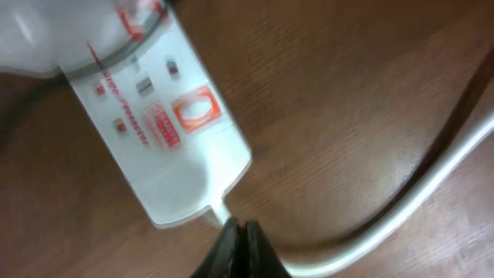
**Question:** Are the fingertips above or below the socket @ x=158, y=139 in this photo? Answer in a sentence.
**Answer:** In the photo, the fingertips are below the socket @ x=158, y=139.

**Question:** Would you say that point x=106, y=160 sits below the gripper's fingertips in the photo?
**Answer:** No.

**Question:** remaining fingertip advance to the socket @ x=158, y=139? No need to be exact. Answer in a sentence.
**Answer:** To be level with the socket @ x=158, y=139, the gripper must still advance 2 inches.

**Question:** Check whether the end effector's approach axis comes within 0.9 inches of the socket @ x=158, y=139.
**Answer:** No

